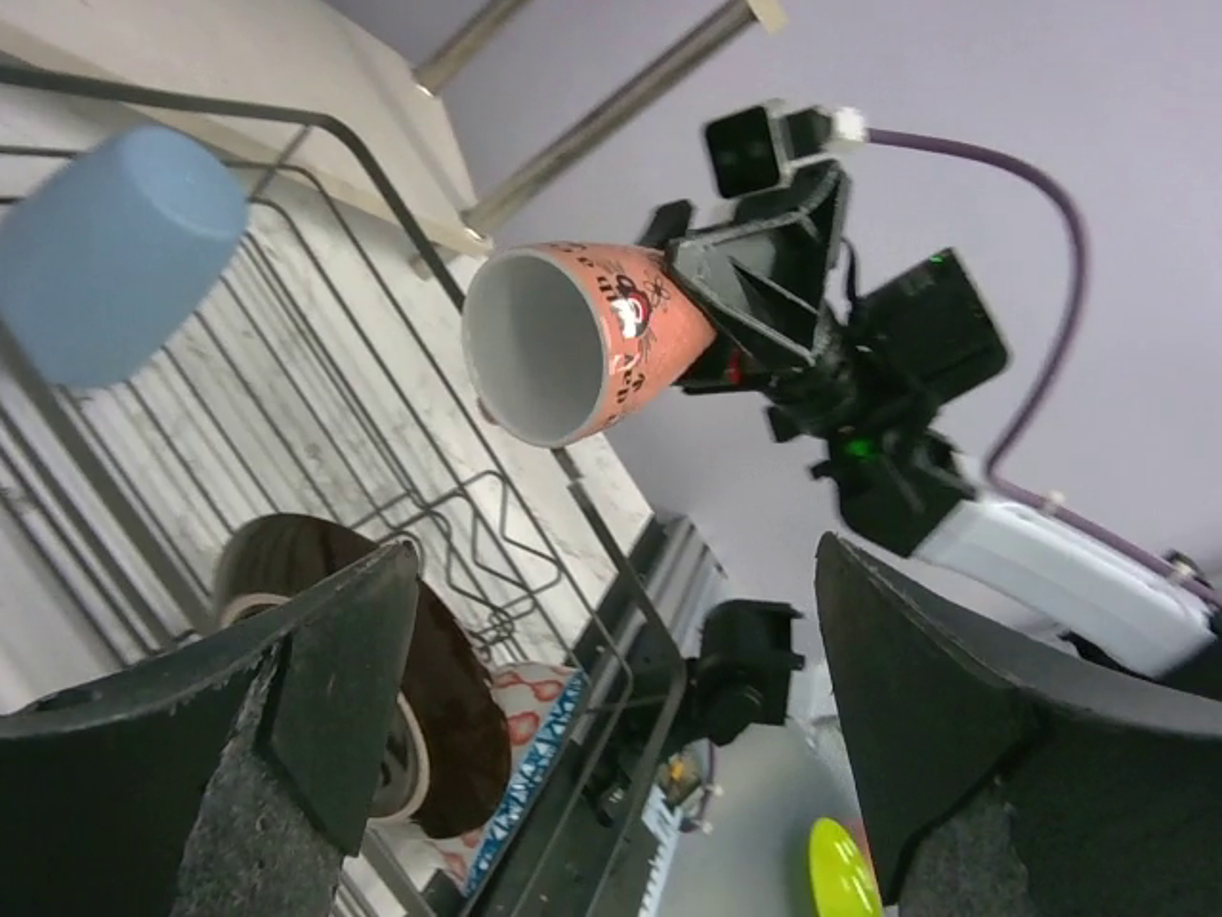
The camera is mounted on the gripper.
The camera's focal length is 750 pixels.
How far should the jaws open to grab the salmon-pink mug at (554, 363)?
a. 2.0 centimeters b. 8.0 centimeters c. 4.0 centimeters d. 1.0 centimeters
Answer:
b.
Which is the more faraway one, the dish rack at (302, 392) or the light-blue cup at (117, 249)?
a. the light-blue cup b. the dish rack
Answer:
b.
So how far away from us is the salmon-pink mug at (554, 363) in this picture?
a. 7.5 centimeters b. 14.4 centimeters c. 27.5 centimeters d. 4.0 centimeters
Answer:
c.
